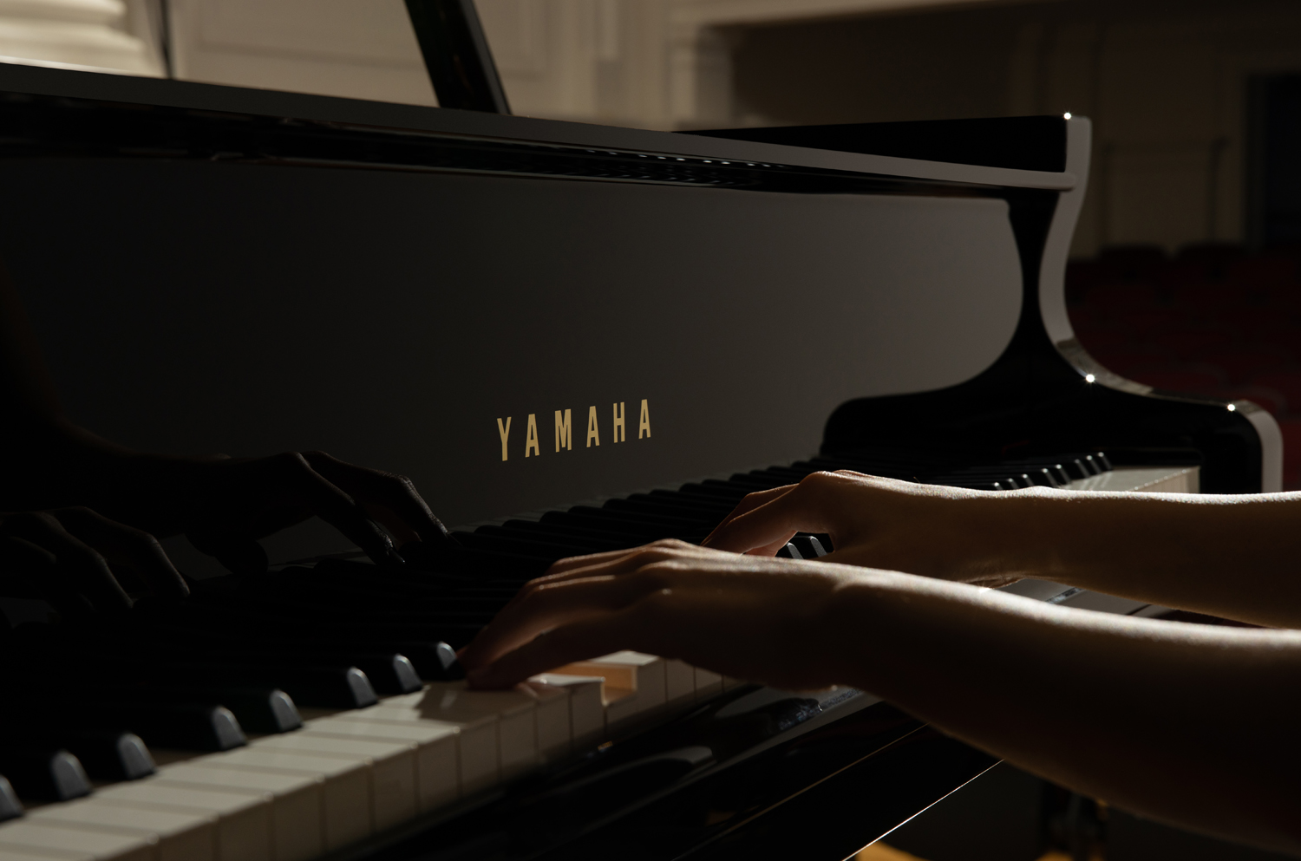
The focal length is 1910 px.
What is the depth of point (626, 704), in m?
0.720
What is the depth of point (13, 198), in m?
0.695
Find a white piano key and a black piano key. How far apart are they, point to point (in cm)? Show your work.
White piano key: pixel (478, 726), depth ≈ 65.8 cm
Black piano key: pixel (231, 696), depth ≈ 66.3 cm
Offset across the image ≈ 8.7 cm
Depth offset = 66.3 - 65.8 = 0.5 cm
Distance = √(offset across the image² + depth offset²) = √(8.7² + 0.5²) = 8.7 cm
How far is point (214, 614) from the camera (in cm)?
74.0
